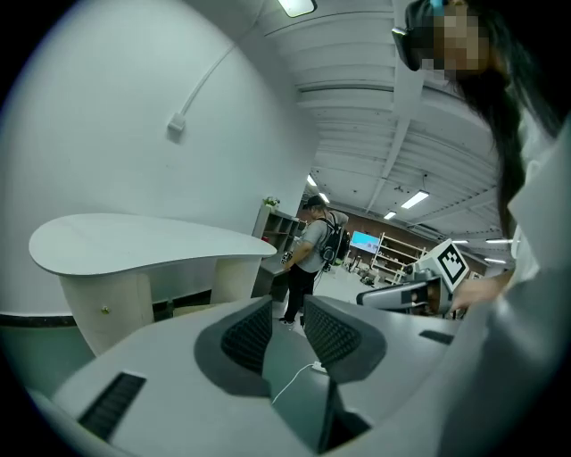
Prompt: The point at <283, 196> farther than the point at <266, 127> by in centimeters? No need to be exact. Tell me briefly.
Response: Just about 63 cm.

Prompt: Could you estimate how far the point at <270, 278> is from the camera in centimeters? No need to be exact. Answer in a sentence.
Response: It's 132 cm away.

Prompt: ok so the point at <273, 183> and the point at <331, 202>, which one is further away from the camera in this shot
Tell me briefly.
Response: Farther: the point at <331, 202>

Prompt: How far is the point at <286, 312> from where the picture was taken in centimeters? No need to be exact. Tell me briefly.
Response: 150 cm, roughly.

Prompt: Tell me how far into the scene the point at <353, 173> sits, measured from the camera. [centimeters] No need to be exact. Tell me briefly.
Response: Around 290 cm.

